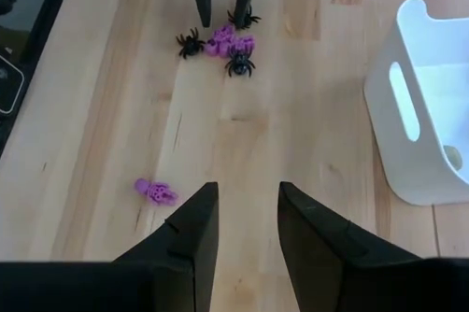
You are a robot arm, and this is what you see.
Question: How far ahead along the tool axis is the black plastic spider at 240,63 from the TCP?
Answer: 196mm along the approach axis.

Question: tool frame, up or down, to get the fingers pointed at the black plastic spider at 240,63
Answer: Move the gripper up.

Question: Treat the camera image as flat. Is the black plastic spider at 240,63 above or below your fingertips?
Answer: In the camera image, the black plastic spider at 240,63 is above the fingertips.

